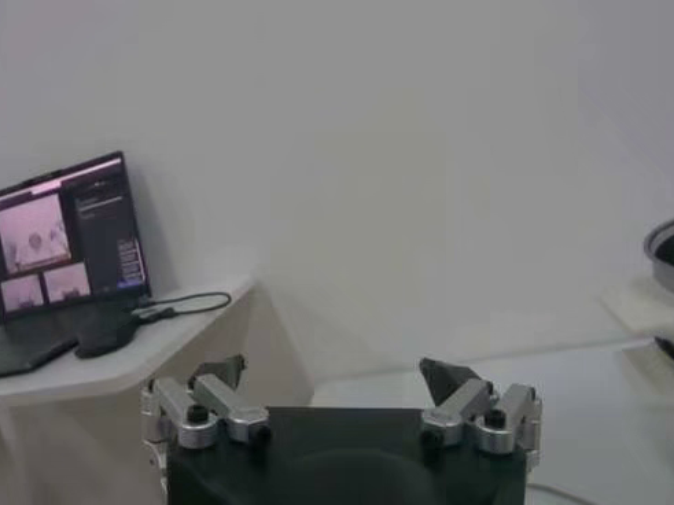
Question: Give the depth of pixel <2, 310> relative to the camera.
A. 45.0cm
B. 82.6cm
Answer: B

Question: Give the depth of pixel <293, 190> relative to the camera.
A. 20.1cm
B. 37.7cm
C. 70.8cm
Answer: C

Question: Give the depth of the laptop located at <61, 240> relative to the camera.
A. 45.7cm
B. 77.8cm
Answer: B

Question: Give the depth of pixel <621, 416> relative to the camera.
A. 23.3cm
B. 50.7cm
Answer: B

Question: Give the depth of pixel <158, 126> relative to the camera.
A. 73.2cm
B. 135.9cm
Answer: A

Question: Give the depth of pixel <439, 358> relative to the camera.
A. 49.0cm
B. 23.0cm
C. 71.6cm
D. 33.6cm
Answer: C

